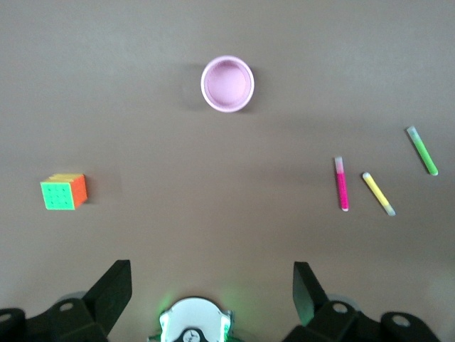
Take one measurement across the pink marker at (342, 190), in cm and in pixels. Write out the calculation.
Physical size ~ 13.2 cm
Endpoints: (338, 156), (345, 211)
Apparent size = sqrt((345 - 338)**2 + (211 - 156)**2) = 55 px
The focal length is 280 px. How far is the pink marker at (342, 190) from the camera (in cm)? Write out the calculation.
Depth = focal length * physical size / apparent size = 280 * 13.2 / 55 = 67.2 cm
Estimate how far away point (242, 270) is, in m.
0.70
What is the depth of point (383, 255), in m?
0.70
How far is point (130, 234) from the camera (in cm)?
66.6
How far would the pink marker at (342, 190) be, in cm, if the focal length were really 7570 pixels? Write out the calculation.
Depth = focal length * physical size / apparent size = 7570 * 13.2 / 55 = 1816.8 cm
